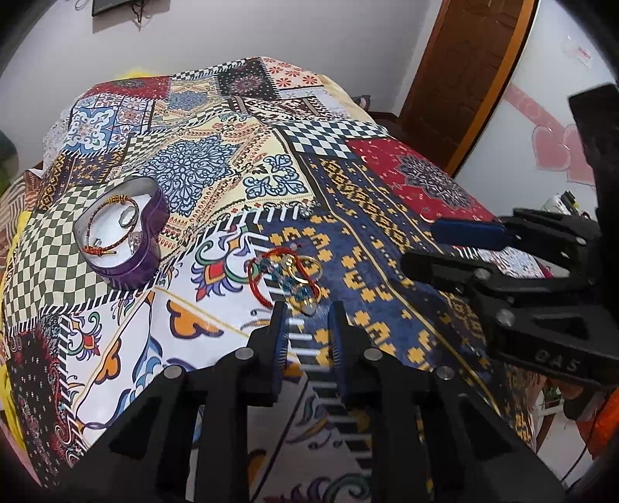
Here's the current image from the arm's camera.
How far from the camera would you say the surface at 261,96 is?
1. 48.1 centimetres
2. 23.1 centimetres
1. 48.1 centimetres
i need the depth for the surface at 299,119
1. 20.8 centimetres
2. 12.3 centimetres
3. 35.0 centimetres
3. 35.0 centimetres
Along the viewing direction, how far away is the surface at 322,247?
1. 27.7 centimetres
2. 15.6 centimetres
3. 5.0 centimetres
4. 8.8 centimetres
2. 15.6 centimetres
